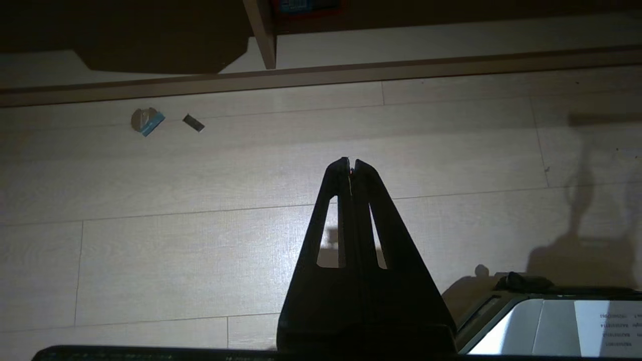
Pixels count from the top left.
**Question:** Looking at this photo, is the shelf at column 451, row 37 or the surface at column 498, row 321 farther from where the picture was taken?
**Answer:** Looking at the shelf at column 451, row 37 and the surface at column 498, row 321, the one further back is the shelf at column 451, row 37.

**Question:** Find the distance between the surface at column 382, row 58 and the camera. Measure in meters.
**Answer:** The camera is separated from the surface at column 382, row 58 by 0.615 meters.

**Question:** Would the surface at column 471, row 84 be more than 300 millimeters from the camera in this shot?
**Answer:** Yep

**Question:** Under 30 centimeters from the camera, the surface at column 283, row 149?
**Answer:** Nope

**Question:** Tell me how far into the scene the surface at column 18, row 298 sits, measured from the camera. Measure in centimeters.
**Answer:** The distance between the lens and the surface at column 18, row 298 is 61.3 centimeters.

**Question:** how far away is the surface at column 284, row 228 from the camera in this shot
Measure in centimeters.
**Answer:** From where the picture was taken, the surface at column 284, row 228 is about 62.8 centimeters away.

